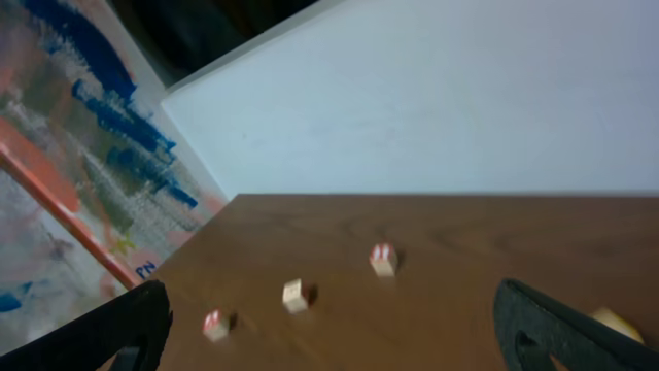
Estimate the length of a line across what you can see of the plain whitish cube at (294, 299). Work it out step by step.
Real span: about 4.6 cm
Edges: (289, 283), (298, 311)
Span in pixels = sqrt((298 - 289)^2 + (311 - 283)^2) = 29 px
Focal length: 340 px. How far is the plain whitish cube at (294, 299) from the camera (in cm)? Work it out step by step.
Depth = focal length * real span / span in pixels = 340 * 4.6 / 29 = 53.9 cm
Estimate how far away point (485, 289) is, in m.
0.412
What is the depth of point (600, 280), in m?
0.358
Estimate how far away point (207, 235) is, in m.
0.935
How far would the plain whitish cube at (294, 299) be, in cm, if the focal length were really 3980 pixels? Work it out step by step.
Depth = focal length * real span / span in pixels = 3980 * 4.6 / 29 = 631.3 cm
